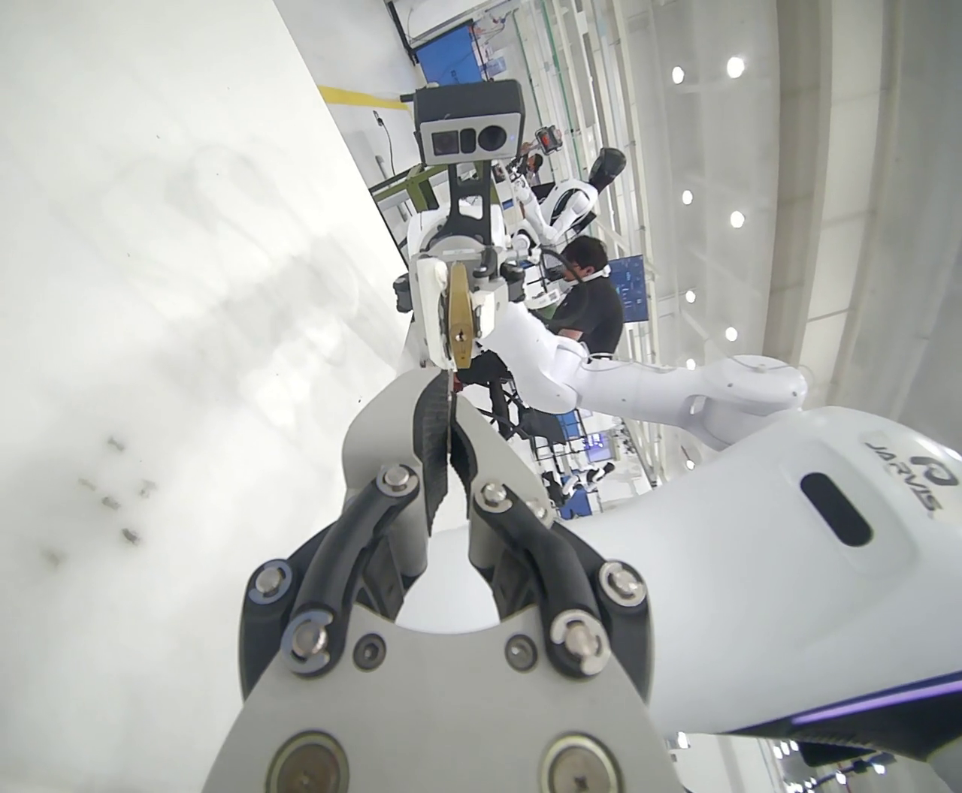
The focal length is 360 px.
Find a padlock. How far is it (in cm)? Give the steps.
Pixel: (459, 327)
Edge pixels: (461, 263), (461, 369)
Size in the image = 369 − 263 = 106 px
Real size ≈ 5.4 cm
Depth = focal length × real size / size in the image = 360 × 5.4 / 106 = 18.3 cm
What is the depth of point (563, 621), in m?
0.06
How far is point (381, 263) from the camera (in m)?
0.57
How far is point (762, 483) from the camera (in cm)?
31.6
